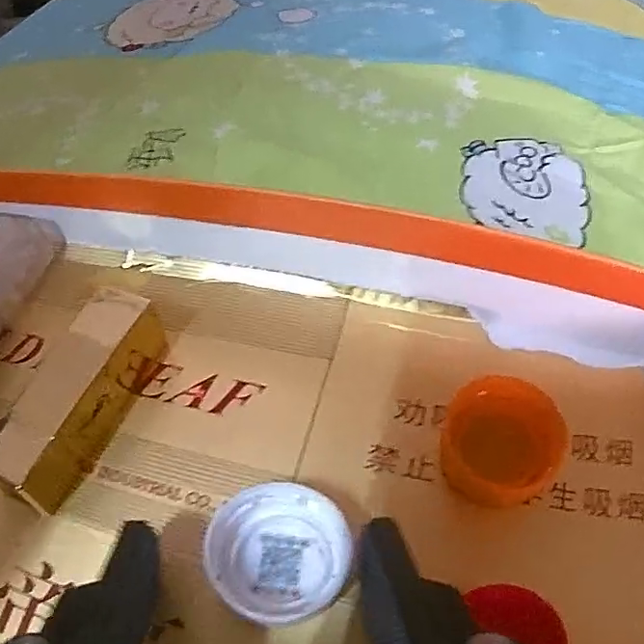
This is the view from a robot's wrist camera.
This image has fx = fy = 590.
Before I do anything, I need to know how wide the white cap at (278,551) is.
1: 3 millimetres
2: 15 millimetres
3: 31 millimetres
4: 7 millimetres
3
How much distance separates the camera from the white cap at (278,551)?
1: 123 millimetres
2: 37 millimetres
3: 67 millimetres
4: 226 millimetres
1
